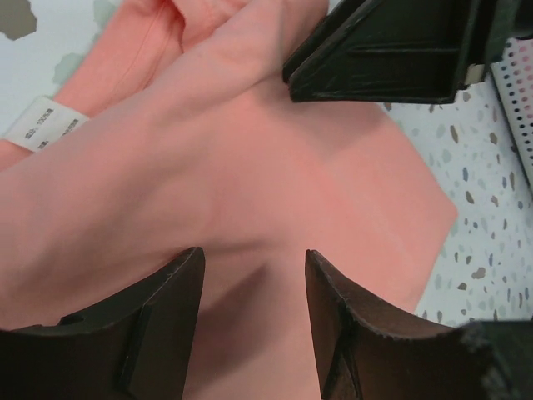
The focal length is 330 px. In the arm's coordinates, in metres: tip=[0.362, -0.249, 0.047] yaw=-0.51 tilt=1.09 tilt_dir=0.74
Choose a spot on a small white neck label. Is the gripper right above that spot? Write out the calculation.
Small white neck label: at (47, 120)
Where the gripper would land: (239, 256)
Offset right in the image ≈ -0.086 m
Offset up in the image ≈ 0.059 m
Image right, in the arm's axes = (cos(yaw), sin(yaw)) = (cos(-0.51), sin(-0.51)) = (0.873, -0.488)
Image up, in the arm's axes = (-sin(yaw), cos(yaw)) = (0.488, 0.873)
Move = offset right · image right + offset up · image up = -0.086 · (0.873, -0.488) + 0.059 · (0.488, 0.873) = (-0.046, 0.093) m
Target = tip + move = (0.362, -0.249) + (-0.046, 0.093) = (0.316, -0.156) m
Distance to move = √((-0.046)² + 0.093²) = 0.104 m
Lined up (within 0.02 m)? 0.104 ≥ 0.02, so no
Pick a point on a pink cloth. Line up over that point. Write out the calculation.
Pink cloth: at (208, 160)
Where the gripper would land: (239, 256)
Offset right in the image ≈ -0.017 m
Offset up in the image ≈ 0.047 m
Image right, in the arm's axes = (cos(yaw), sin(yaw)) = (cos(-0.51), sin(-0.51)) = (0.873, -0.488)
Image up, in the arm's axes = (-sin(yaw), cos(yaw)) = (0.488, 0.873)
Move = offset right · image right + offset up · image up = -0.017 · (0.873, -0.488) + 0.047 · (0.488, 0.873) = (0.008, 0.049) m
Target = tip + move = (0.362, -0.249) + (0.008, 0.049) = (0.370, -0.200) m
Distance to move = √(0.008² + 0.049²) = 0.050 m
Lined up before the move (within 0.02 m)? 0.050 ≥ 0.02, so no
